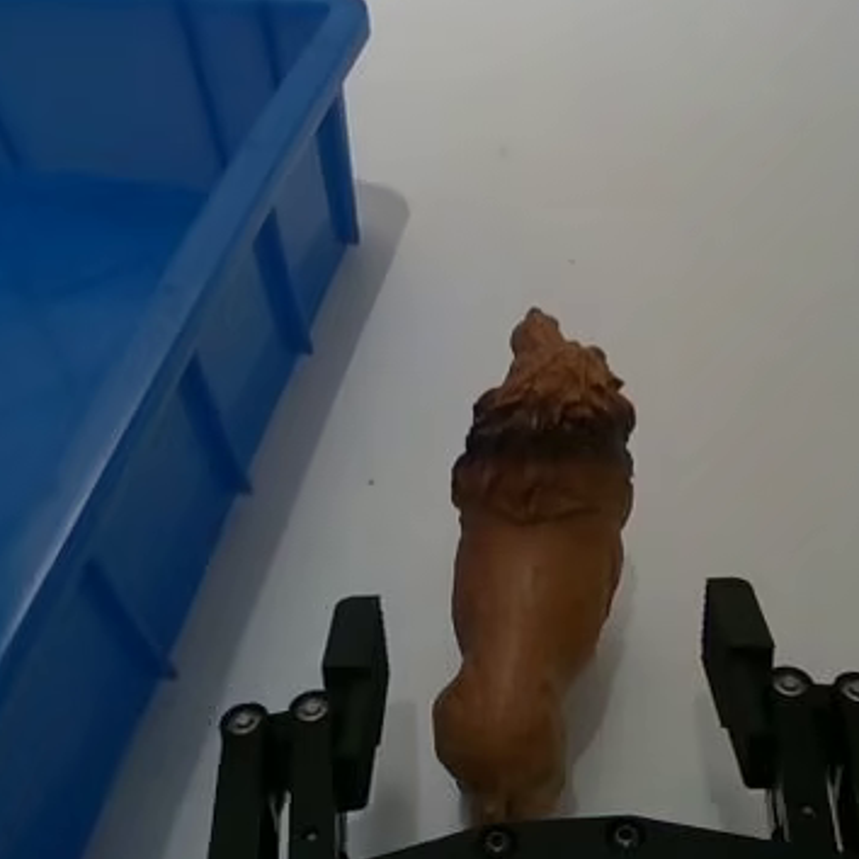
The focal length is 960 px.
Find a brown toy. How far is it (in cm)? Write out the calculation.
Location: (539, 474)
Endpoints: (458, 561), (620, 573)
Span in the image = √((620 - 458)² + (573 - 561)²) = 162 px
Physical span ≈ 3.0 cm
Distance from the camera = focal length × physical span / span in the image = 960 × 3.0 / 162 = 17.8 cm
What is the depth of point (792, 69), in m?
0.360
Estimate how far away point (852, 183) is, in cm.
32.1
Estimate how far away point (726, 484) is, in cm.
24.2
